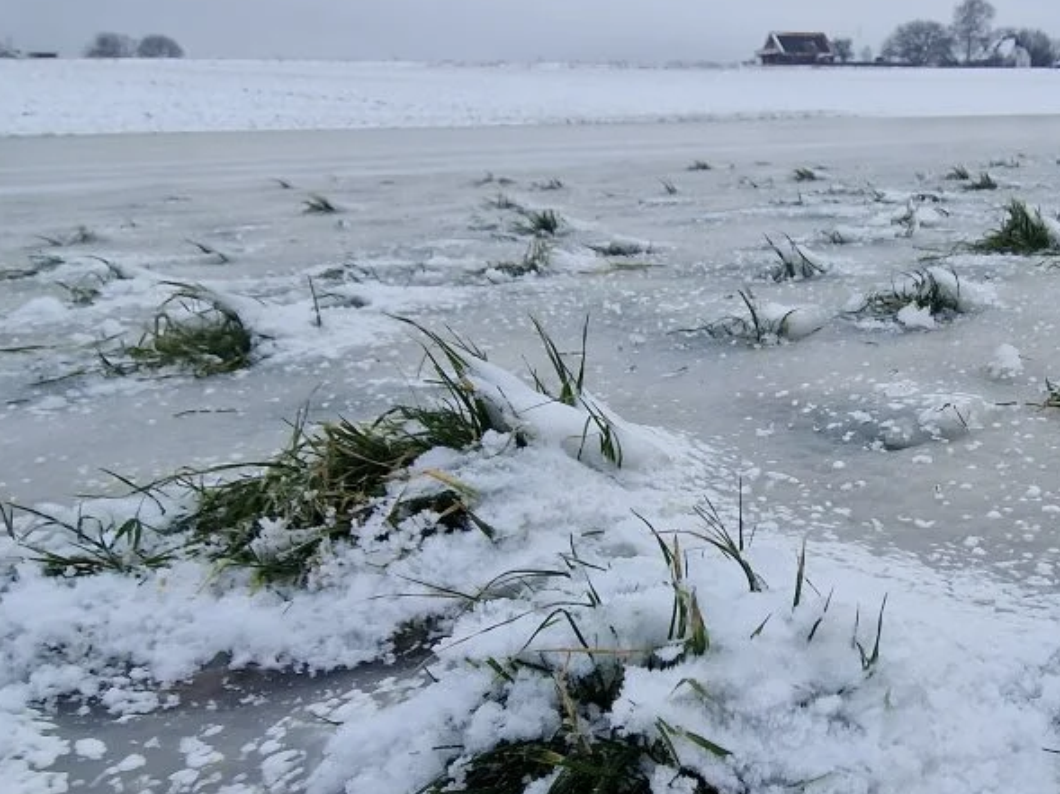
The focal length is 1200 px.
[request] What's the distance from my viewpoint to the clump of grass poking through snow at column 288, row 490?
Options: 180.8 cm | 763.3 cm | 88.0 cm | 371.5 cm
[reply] 88.0 cm
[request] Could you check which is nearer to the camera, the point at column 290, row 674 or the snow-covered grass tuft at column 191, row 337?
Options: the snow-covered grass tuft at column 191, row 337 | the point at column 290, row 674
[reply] the point at column 290, row 674
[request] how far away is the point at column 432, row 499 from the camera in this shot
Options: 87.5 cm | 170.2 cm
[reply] 87.5 cm
